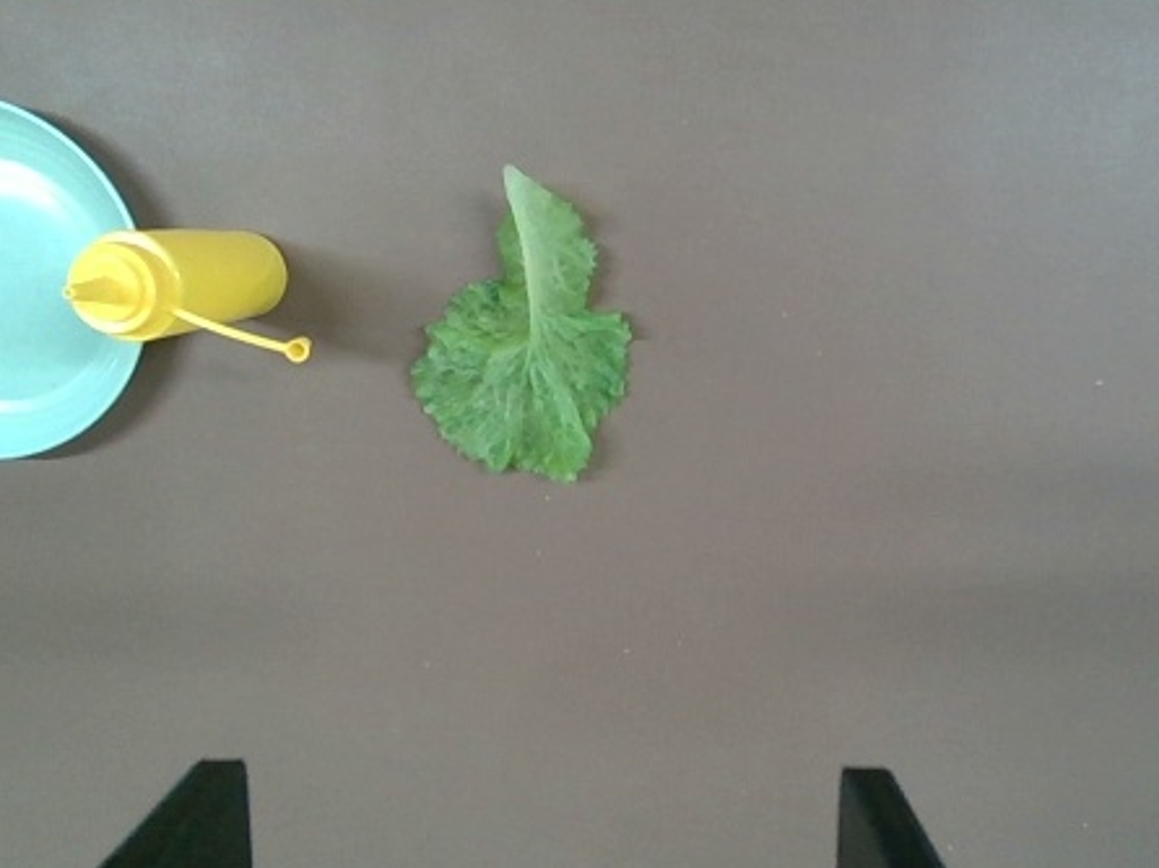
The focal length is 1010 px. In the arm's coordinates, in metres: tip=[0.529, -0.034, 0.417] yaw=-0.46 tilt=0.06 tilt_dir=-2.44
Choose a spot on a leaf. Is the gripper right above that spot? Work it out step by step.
Leaf: pixel (518, 380)
Spot straight below the gripper: (610, 407)
Error right in the picture ~ -0.051 m
Error up in the picture ~ 0.017 m
Picture right, in the arm's axes = (cos(yaw), sin(yaw)) = (cos(-0.46), sin(-0.46)) = (0.896, -0.444)
Picture up, in the arm's axes = (-sin(yaw), cos(yaw)) = (0.444, 0.896)
Move = error right * picture right + error up * picture up = -0.051 * (0.896, -0.444) + 0.017 * (0.444, 0.896) = (-0.038, 0.038) m
Goal = tip + move = (0.529, -0.034) + (-0.038, 0.038) = (0.491, 0.004) m
Length of the move = sqrt((-0.038)**2 + 0.038**2) = 0.054 m
Lined up (within 0.02 m)? 0.054 >= 0.02, so no
